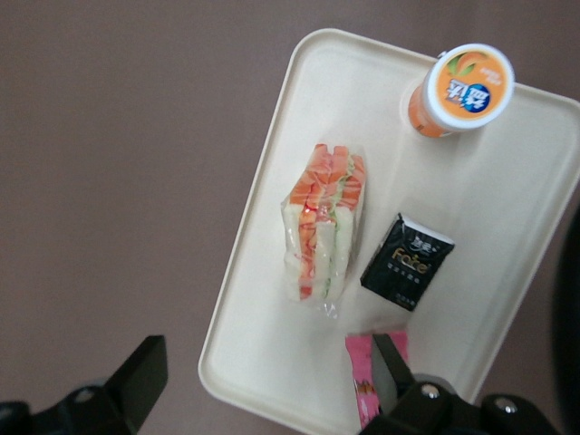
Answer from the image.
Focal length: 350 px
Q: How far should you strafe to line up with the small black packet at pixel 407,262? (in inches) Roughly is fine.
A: 4 in to the right
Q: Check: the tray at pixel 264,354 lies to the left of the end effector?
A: yes
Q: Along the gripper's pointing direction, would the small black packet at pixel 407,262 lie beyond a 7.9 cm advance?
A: yes
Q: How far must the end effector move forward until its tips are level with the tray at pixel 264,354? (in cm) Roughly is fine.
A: 20 cm
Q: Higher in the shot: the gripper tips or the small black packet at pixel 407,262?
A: the small black packet at pixel 407,262
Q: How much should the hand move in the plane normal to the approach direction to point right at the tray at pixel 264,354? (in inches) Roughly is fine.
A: 1 in to the left and 5 in down
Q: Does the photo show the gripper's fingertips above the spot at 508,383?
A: yes
